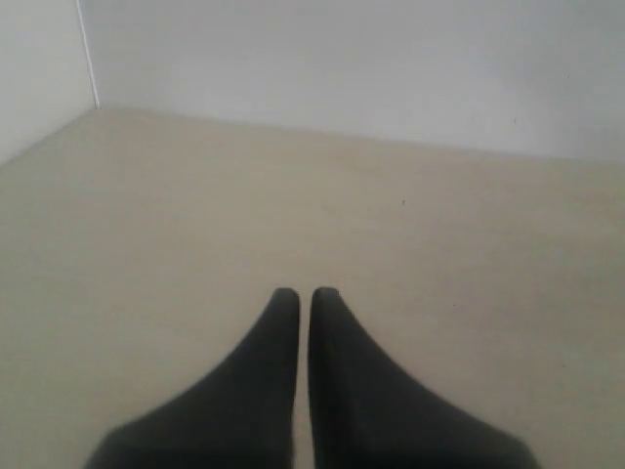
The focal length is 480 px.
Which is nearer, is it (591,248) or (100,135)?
(591,248)

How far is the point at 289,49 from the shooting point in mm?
619

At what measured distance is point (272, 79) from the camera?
0.646m

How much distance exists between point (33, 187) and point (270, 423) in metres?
0.552

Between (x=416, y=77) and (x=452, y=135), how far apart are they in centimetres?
9.5

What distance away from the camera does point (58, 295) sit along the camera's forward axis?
386mm

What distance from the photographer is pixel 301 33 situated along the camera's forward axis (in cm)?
60.6

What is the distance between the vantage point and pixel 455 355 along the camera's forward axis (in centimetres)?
34.9

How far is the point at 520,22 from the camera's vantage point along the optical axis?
55.5cm

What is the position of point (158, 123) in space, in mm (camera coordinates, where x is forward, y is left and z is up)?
(688, 217, 127)

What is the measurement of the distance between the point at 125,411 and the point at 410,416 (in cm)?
28.7

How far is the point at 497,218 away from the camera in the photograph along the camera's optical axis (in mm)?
514

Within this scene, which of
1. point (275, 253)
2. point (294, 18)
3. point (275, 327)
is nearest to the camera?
point (275, 327)

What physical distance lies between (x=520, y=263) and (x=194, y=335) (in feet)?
0.975

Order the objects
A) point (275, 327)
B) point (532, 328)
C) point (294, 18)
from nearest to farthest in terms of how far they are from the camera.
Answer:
point (275, 327) → point (532, 328) → point (294, 18)

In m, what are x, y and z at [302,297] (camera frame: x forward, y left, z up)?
(0.108, 0.002, -0.019)

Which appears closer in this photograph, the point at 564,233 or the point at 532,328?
the point at 532,328

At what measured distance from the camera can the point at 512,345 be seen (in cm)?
36.0

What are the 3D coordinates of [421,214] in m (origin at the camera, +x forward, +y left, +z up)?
(0.514, -0.119, -0.002)

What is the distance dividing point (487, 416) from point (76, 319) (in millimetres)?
297

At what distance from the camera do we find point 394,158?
62.8 cm

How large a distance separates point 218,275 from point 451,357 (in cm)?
19.9

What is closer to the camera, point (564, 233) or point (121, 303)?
point (121, 303)
